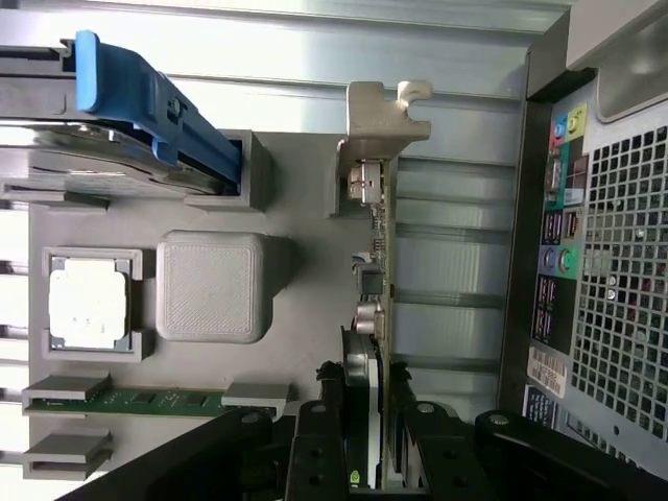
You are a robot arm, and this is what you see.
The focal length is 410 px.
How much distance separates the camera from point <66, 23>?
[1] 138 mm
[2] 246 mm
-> [2]
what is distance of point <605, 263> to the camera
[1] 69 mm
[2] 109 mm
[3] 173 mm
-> [3]
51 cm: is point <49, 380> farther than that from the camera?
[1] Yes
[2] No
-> [2]
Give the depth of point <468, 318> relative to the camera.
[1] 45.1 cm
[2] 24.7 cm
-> [2]
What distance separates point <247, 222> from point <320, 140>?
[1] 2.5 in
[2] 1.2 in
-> [1]
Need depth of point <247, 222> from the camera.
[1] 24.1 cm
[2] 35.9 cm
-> [1]
